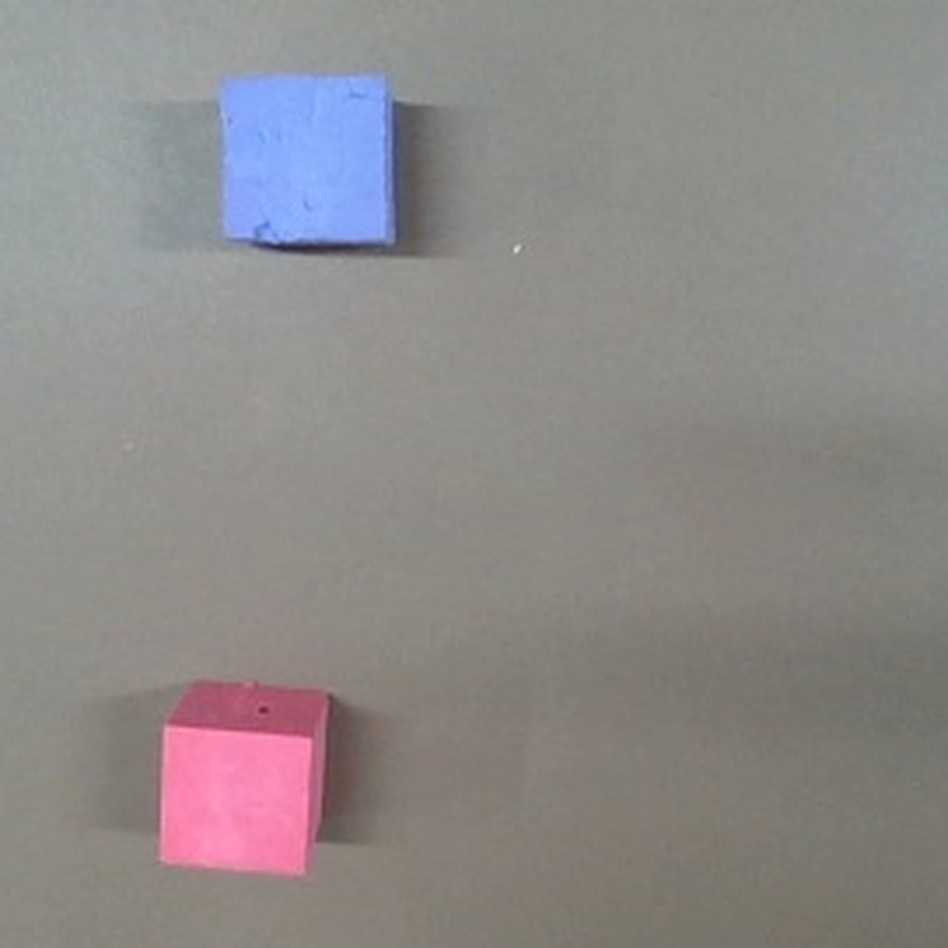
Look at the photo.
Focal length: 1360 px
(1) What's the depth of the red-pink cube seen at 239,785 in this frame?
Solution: 54.2 centimetres
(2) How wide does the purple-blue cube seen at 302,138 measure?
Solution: 6.0 centimetres
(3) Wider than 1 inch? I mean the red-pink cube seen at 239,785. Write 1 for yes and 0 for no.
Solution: 1
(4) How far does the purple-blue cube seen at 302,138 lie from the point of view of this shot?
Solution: 49.7 centimetres
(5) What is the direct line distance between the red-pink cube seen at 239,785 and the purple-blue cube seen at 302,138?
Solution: 25.2 centimetres
